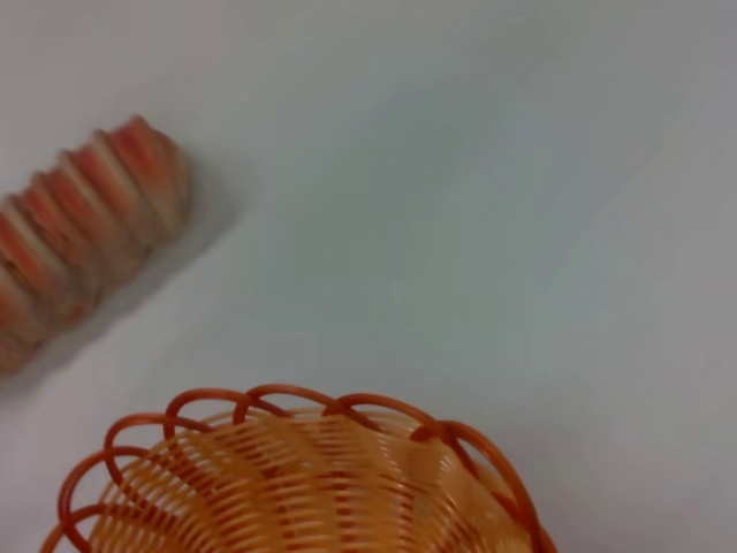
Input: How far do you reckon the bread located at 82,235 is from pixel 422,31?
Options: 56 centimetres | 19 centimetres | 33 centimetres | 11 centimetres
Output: 19 centimetres
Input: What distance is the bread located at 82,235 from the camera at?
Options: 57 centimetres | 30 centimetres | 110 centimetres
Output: 30 centimetres
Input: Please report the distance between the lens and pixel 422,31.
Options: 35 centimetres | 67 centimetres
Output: 35 centimetres
